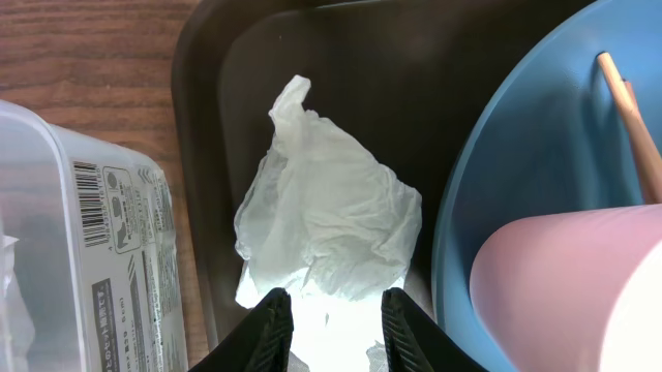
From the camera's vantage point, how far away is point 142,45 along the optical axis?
149 mm

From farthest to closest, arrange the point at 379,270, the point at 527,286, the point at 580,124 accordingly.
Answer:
the point at 580,124
the point at 379,270
the point at 527,286

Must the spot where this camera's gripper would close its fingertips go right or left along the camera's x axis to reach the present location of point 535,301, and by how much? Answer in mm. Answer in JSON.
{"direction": "right", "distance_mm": 55}

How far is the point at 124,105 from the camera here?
0.148 meters

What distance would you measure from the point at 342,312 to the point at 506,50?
136 mm

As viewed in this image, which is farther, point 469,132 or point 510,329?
point 469,132

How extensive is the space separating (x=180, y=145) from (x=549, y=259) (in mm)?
142

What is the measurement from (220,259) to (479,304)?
106 millimetres

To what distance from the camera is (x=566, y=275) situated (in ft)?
0.270

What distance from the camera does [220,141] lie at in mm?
146

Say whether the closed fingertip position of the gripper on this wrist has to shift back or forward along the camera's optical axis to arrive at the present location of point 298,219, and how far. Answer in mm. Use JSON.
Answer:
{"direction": "forward", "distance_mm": 30}

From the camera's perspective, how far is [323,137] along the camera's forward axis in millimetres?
126

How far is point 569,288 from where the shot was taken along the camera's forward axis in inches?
3.12

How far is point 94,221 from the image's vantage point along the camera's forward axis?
8.8 centimetres

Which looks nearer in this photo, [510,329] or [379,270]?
[510,329]

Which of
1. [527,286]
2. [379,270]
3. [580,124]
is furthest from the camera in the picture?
[580,124]

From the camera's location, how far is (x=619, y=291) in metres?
0.066

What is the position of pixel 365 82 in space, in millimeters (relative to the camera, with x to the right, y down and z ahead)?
(14, -47, 150)

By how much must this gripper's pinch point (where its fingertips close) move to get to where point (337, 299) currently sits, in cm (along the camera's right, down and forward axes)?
(0.2, 0.7, 2.7)

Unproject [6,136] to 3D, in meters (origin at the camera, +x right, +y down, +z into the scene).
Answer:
(-0.078, -0.012, 0.079)

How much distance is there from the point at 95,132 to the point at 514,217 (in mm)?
188

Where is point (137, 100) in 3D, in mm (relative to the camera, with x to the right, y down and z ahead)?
(-87, -38, 148)

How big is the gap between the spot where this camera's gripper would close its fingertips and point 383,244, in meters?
0.036

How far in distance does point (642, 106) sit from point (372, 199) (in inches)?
5.15

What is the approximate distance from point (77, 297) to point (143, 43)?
0.117 metres

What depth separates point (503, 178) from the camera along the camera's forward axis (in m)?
0.145

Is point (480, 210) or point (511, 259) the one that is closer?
point (511, 259)
